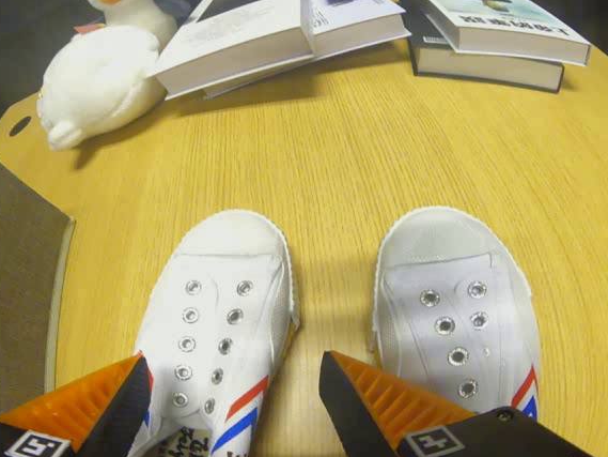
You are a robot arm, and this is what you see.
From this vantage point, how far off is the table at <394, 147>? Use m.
0.267

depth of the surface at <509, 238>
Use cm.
21.2

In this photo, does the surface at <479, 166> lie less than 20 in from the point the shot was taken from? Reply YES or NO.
YES.

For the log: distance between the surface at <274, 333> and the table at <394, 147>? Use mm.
189

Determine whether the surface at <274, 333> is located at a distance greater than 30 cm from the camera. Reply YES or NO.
NO.

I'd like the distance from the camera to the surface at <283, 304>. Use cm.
17.1

